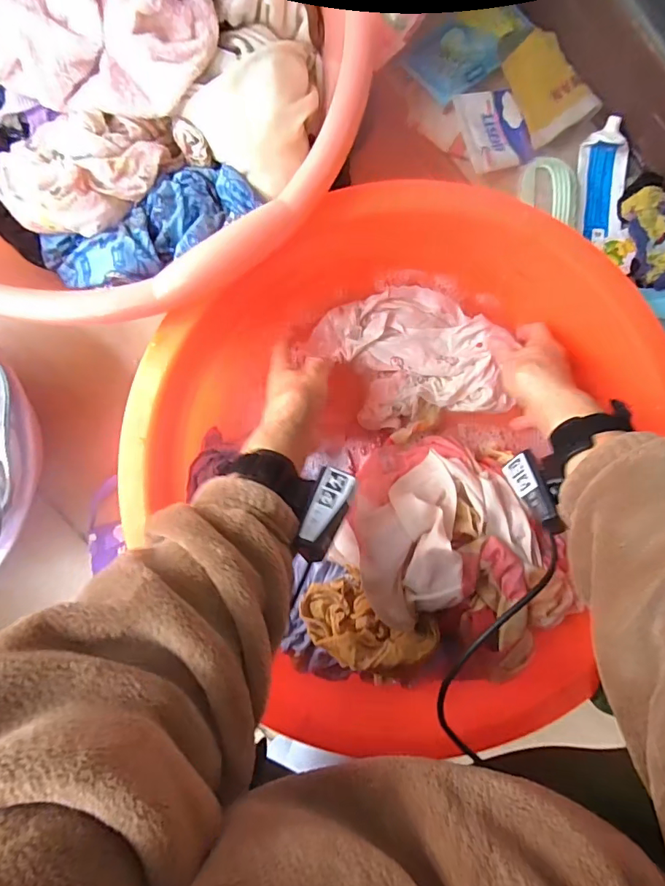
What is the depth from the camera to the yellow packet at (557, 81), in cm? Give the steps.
Edges: (519, 44), (574, 125)
True size parallel to the image plane ≈ 9.8 cm
Size in pixels = √((574 − 519)² + (125 − 44)²) = 98 px
Focal length ≈ 460 px
Depth = focal length × true size / size in pixels = 460 × 9.8 / 98 = 46.0 cm
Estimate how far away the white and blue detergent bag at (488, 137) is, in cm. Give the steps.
Edges: (483, 91), (505, 170)
True size parallel to the image plane ≈ 8.4 cm
Size in pixels = √((505 − 483)² + (170 − 91)²) = 82 px
Depth = focal length × true size / size in pixels = 460 × 8.4 / 82 = 47.1 cm
